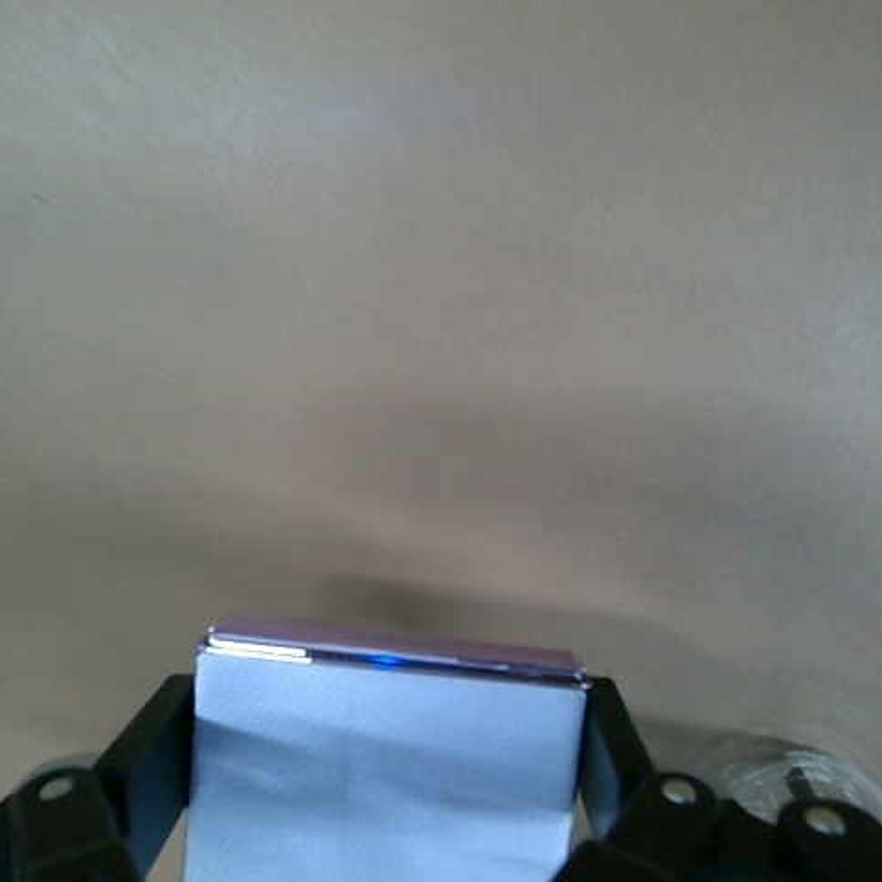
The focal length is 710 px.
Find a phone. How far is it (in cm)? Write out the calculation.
Position in the image: (372, 757)
Endpoints: (193, 748), (575, 768)
Size in the image = sqrt((575 - 193)^2 + (768 - 748)^2) = 383 px
Actual size: about 7.2 cm
Depth = focal length * actual size / size in the image = 710 * 7.2 / 383 = 13.3 cm
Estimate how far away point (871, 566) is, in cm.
19.7
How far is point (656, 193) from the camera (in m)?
0.176
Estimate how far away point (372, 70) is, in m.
0.170
